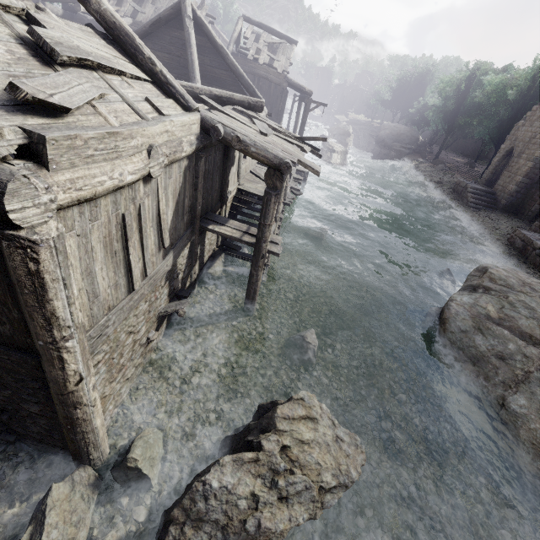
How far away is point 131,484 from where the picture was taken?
5039mm

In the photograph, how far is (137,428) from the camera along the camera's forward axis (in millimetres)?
5871

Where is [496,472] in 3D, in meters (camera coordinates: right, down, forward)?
(5.96, 5.34, 7.11)

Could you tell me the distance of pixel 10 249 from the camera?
279 centimetres

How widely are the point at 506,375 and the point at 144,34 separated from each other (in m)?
20.3

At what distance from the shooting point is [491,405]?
26.8 ft

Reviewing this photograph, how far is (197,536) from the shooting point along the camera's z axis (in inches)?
160

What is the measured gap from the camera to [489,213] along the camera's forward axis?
24.0 m

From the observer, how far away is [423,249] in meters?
17.8

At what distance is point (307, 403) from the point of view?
545 cm

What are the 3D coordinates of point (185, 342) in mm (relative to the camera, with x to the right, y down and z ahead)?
(-2472, 2128, 7871)

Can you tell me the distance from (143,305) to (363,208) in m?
20.1

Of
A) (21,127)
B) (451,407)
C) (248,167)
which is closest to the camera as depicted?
(21,127)

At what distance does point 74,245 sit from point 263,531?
506 cm

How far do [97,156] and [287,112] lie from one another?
7011cm

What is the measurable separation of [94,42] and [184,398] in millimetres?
7551

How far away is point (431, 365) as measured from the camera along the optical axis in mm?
9695

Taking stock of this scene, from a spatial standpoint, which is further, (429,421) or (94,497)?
(429,421)

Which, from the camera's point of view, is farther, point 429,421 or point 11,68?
point 429,421

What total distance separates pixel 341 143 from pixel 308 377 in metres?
43.7

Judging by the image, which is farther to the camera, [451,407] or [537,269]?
[537,269]

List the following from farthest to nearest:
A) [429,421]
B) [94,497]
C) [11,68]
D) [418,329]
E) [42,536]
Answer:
[418,329], [429,421], [94,497], [42,536], [11,68]

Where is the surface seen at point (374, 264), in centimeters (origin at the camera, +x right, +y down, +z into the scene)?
(576, -30, 1491)
